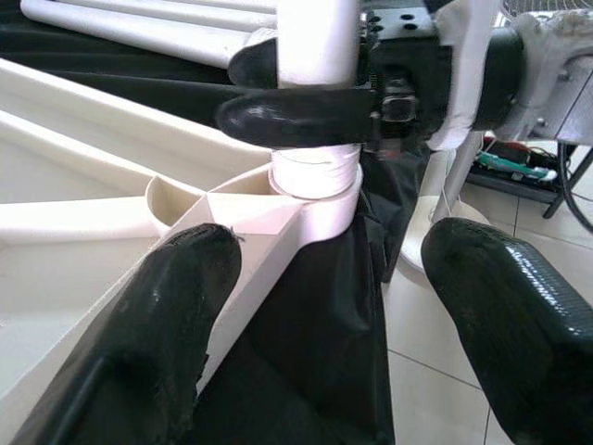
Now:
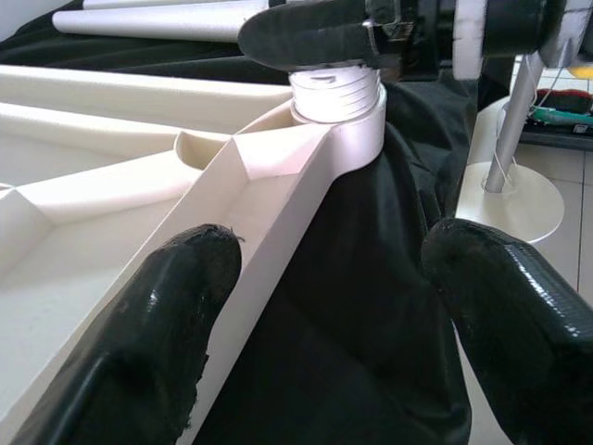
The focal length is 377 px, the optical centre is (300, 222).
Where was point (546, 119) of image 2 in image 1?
[489, 164]
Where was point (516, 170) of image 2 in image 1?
[460, 206]
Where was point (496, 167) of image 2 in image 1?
[442, 202]
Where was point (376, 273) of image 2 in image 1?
[327, 327]
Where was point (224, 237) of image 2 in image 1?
on the gripper
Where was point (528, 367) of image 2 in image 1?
on the gripper
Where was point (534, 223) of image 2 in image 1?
hidden
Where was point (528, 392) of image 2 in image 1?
on the gripper
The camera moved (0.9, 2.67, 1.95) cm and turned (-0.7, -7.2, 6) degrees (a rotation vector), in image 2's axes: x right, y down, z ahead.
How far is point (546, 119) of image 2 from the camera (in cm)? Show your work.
Match in image 1: (489, 164)
Lens distortion: small
Corrected for the turn = (489, 164) rotated by (0.7, 7.2, -6) degrees = (545, 131)
Disparity in y = 131 - 119 = 12 px
Pixels from centre = 131 - 222 = -91 px
Depth = (focal length × move down - pixels from centre × move ahead) / disparity = (377 × 2.67 - (-91) × 1.95) / 12 = (1006.59 - (-177.45)) / 12 = 1184.04 / 12 = 98.7 cm
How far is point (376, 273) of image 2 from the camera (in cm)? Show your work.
Match in image 1: (327, 327)
Lens distortion: small
Corrected for the turn = (327, 327) rotated by (0.7, 7.2, -6) degrees = (386, 318)
Disparity in y = 318 - 273 = 45 px
Pixels from centre = 318 - 222 = 96 px
Depth = (focal length × move down - pixels from centre × move ahead) / disparity = (377 × 2.67 - 96 × 1.95) / 45 = (1006.59 - 187.2) / 45 = 819.39 / 45 = 18.2 cm
